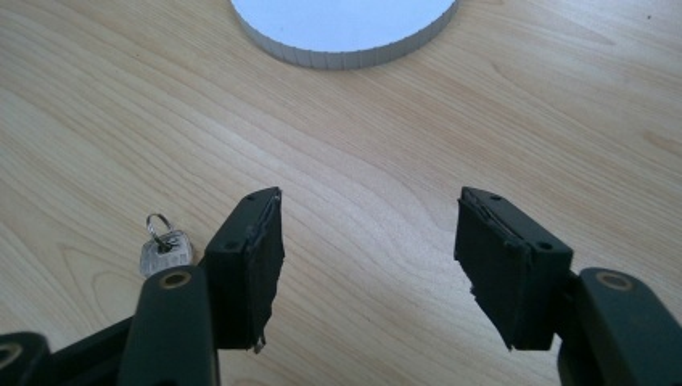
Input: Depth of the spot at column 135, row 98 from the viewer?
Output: 231 millimeters
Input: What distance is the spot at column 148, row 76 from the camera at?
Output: 236 millimeters
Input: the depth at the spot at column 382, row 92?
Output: 216 millimeters
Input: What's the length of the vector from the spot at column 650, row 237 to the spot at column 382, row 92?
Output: 161 millimeters
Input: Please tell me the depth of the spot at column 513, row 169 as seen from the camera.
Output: 193 millimeters
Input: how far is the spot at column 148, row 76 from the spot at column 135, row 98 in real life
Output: 18 millimeters
